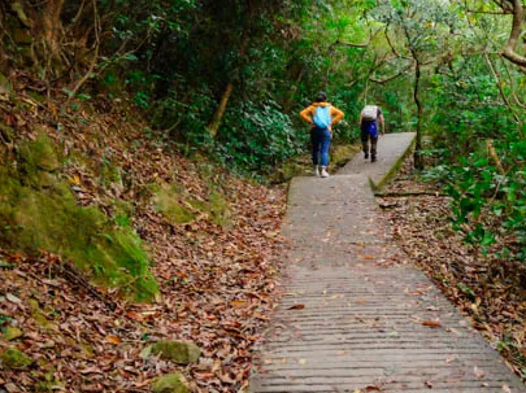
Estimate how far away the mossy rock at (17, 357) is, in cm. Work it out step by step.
Edges: (1, 360), (33, 361)
Physical size ~ 21.1 cm
Size in the image = sqrt((33 - 1)**2 + (361 - 360)**2) = 32 px
Focal length ~ 560 px
Distance from the camera = focal length * physical size / size in the image = 560 * 21.1 / 32 = 369.2 cm
